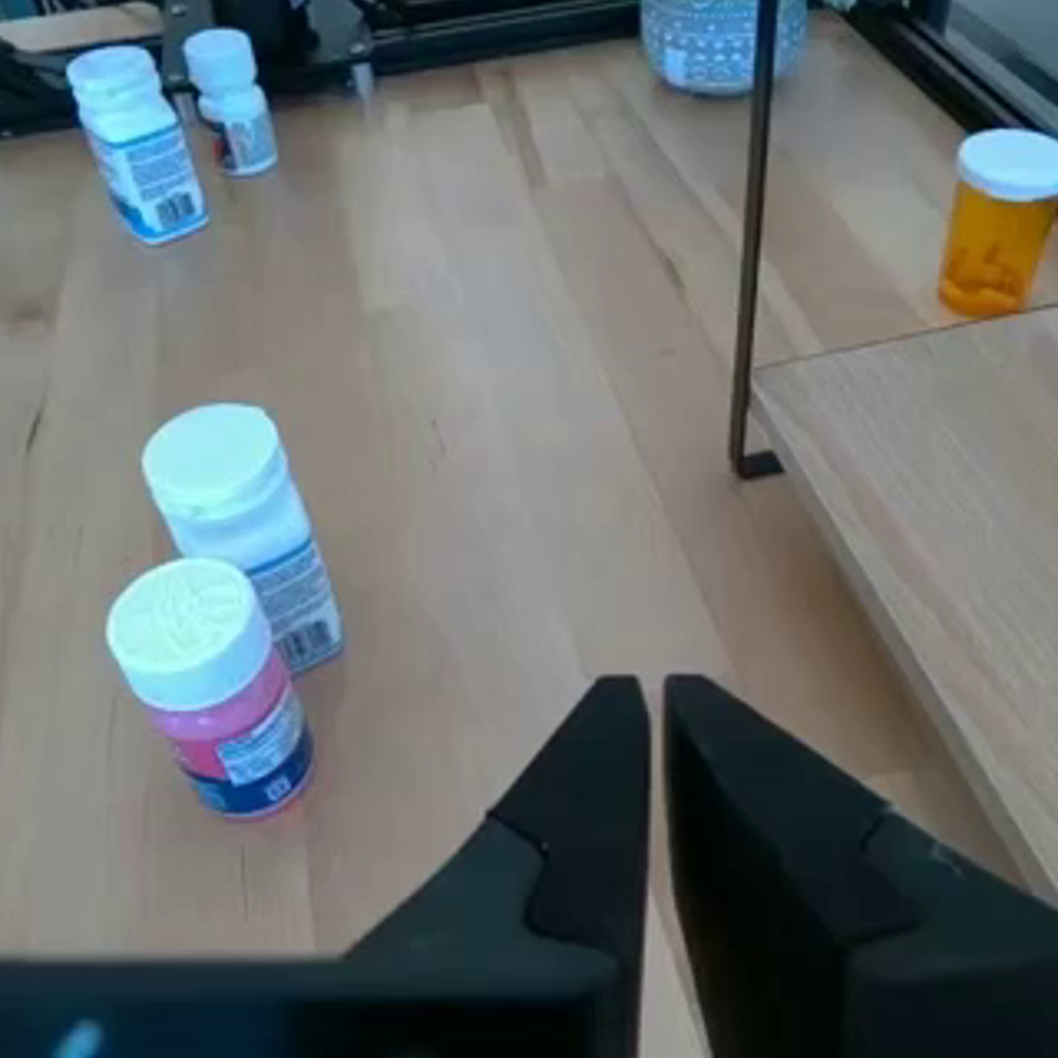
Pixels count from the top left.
how wide the white-capped white bottle at (123, 110) is? Measure in meters.
Answer: 0.041
What's the length of the vector from the white-capped white bottle at (123, 110) to the orange bottle at (1013, 160)? Measure in meters.
Answer: 0.395
Which one is closer to the lens, the orange bottle at (1013, 160) or the white-capped white bottle at (123, 110), in this image?
Answer: orange bottle
